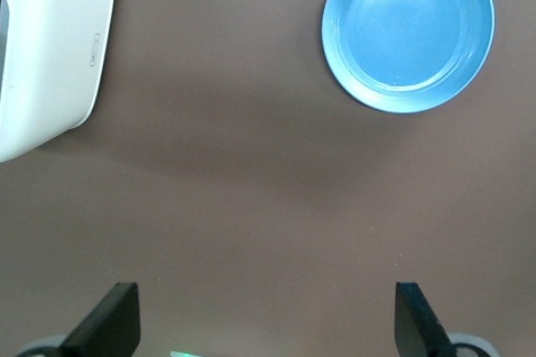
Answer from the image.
[request] If someone looks at this photo as it is, which side, left or right, should they search for the blue plate at pixel (408, 16)?
[reply] Right.
[request] To make the centring error on the blue plate at pixel (408, 16) worse, should the camera be rotated left or right?
[reply] Left.
